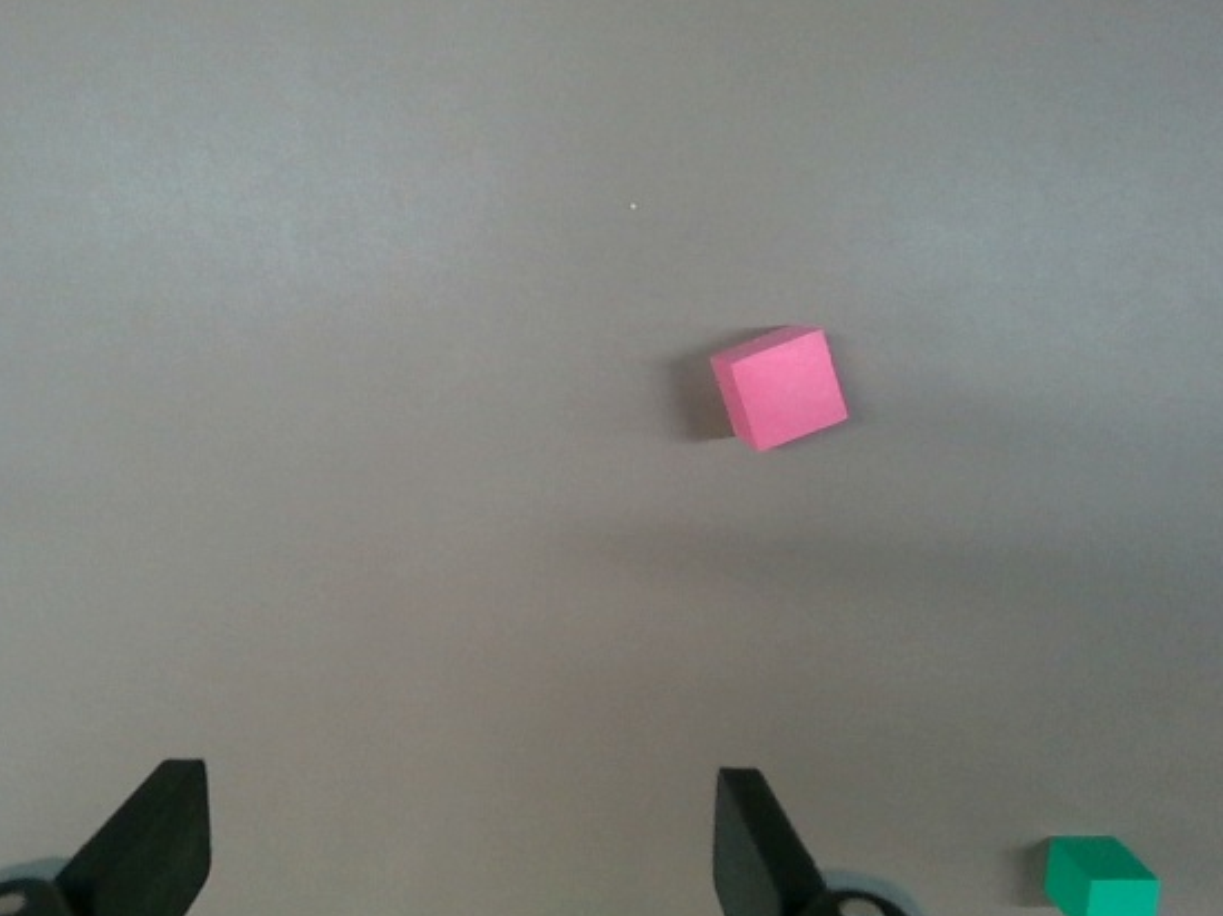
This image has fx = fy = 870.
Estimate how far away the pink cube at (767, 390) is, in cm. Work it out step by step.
Actual size ≈ 6.8 cm
Endpoints: (727, 404), (835, 368)
Size in pixels = √((835 − 727)² + (404 − 368)²) = 114 px
Distance from the camera = focal length × actual size ÷ size in pixels = 870 × 6.8 ÷ 114 = 51.9 cm
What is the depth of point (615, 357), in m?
0.585
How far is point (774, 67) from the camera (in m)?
0.543
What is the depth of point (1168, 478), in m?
0.598
